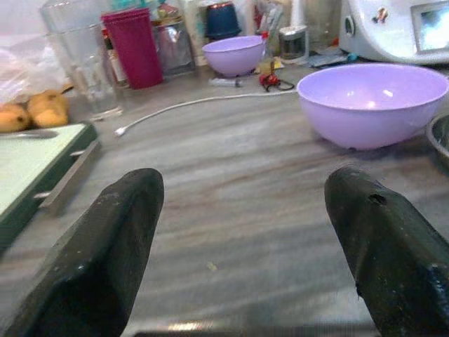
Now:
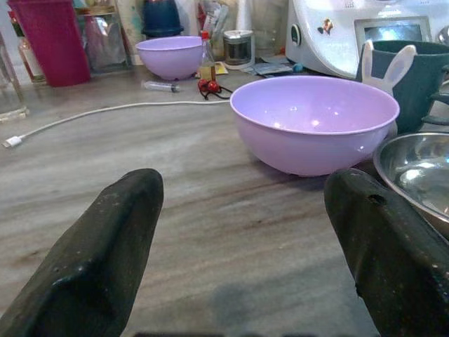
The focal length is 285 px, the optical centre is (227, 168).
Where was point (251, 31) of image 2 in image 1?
[305, 26]
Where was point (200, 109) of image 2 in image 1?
[264, 100]
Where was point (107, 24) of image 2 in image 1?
[176, 32]
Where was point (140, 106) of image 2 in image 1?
[211, 100]
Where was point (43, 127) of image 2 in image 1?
[138, 120]
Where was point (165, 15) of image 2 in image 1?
[225, 18]
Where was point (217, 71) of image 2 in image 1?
[274, 66]
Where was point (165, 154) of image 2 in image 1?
[241, 137]
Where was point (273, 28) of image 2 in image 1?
[327, 21]
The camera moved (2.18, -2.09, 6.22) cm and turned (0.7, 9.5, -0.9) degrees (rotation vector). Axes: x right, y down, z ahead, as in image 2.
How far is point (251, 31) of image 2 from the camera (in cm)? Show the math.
In image 1: (305, 26)
Lens distortion: small
Corrected for the turn = (305, 26) rotated by (-0.7, -9.5, 0.9) degrees = (258, 35)
Parallax in x = 258 - 251 = 7 px, too small to triangulate
Depth by eye ≈ 57.4 cm
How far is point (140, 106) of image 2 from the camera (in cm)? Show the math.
In image 1: (211, 100)
Lens distortion: small
Corrected for the turn = (211, 100) rotated by (-0.7, -9.5, 0.9) degrees = (164, 102)
Parallax in x = 164 - 140 = 24 px
Pixels from centre = 164 - 227 = -63 px
Depth = (focal length · move right - pixels from centre · move ahead) / parallax = (285 · 2.18 - (-63) · 6.22) / 24 = (621.3 - (-391.86)) / 24 = 1013.16 / 24 = 42.2 cm
